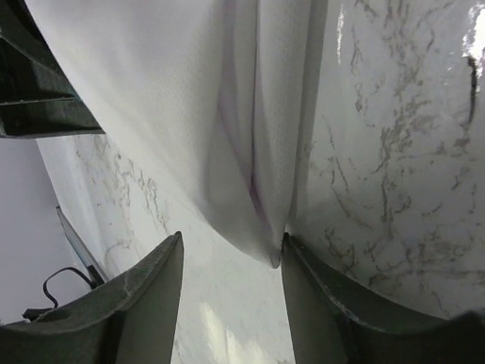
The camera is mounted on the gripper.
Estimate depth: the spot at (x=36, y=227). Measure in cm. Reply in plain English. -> The spot at (x=36, y=227) sits about 79.4 centimetres away.
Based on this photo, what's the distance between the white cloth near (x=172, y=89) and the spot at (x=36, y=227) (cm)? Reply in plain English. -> The distance is about 81.8 centimetres.
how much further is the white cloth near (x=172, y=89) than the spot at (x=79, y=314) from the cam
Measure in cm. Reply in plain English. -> The white cloth near (x=172, y=89) is 3.9 centimetres farther back.
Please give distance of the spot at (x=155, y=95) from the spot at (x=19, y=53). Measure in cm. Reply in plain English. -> About 16.3 centimetres.
